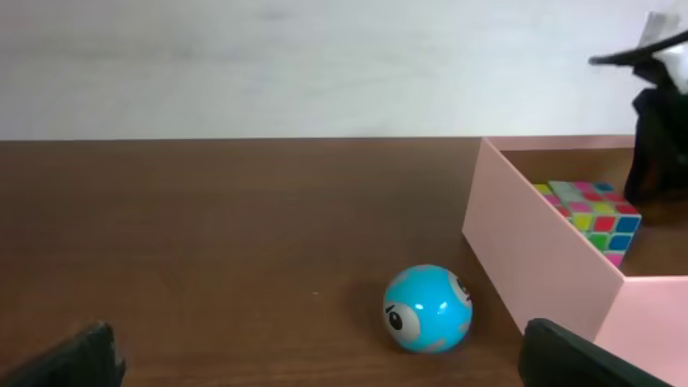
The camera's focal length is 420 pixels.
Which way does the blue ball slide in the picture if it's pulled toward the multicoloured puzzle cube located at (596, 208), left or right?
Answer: Right.
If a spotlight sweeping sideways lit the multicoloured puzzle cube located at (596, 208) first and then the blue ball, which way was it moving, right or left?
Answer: Left.
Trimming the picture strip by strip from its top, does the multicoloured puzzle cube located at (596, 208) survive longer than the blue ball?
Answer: No.
